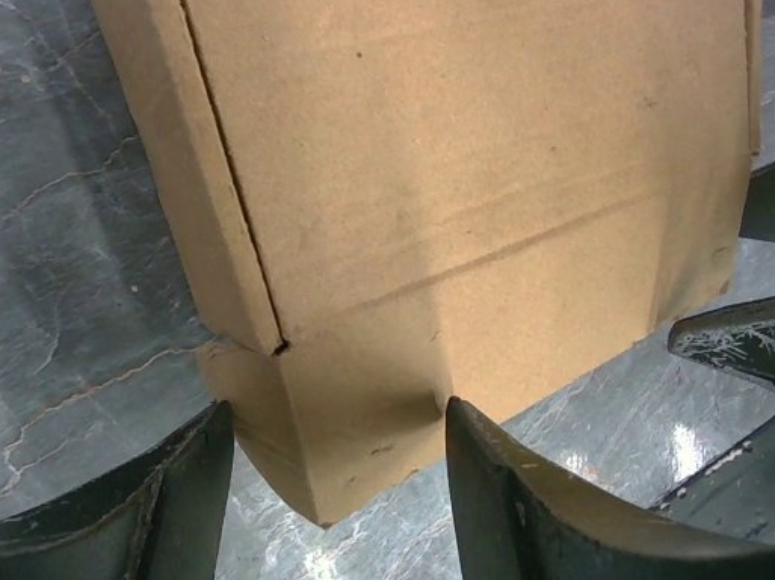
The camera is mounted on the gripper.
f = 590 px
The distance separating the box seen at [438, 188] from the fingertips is 0.061m.
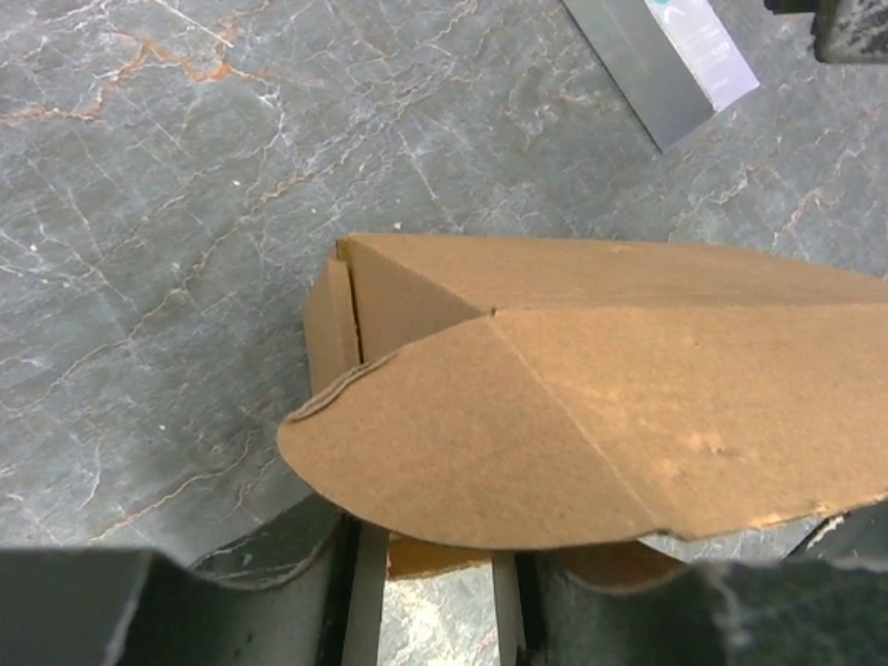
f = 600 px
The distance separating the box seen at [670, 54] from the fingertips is 0.244m.
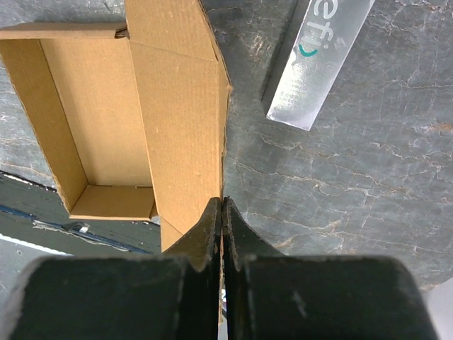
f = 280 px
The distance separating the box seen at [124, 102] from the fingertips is 0.173m.
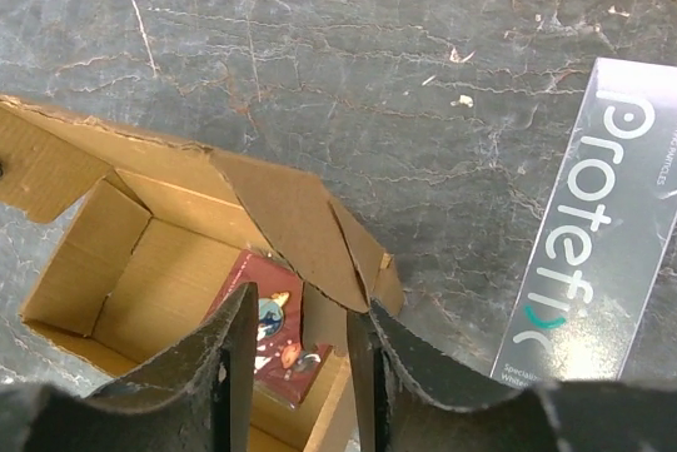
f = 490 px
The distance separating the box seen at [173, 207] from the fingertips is 0.166m.
